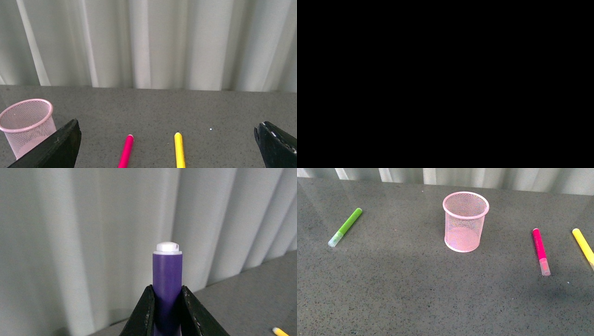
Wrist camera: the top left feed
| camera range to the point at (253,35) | 56 cm |
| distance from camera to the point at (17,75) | 67 cm |
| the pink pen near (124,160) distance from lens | 40 cm |
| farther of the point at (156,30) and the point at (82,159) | the point at (156,30) |
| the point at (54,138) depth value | 8 cm |
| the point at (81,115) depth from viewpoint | 54 cm |
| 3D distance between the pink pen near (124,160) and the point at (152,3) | 36 cm |
